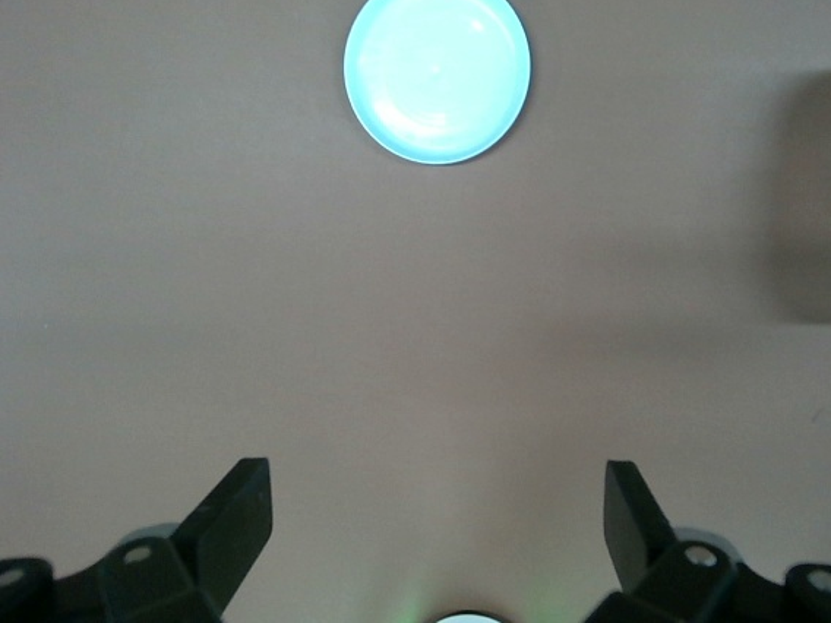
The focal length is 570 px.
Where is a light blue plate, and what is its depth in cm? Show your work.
Position in the image: (436, 51)
Edges: (370, 133), (503, 0)
Apparent span = sqrt((503 - 370)^2 + (133 - 0)^2) = 188 px
Real span: about 18.4 cm
Depth = focal length * real span / apparent span = 570 * 18.4 / 188 = 55.8 cm
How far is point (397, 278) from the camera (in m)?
0.620
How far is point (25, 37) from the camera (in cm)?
59.9
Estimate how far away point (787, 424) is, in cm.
62.1
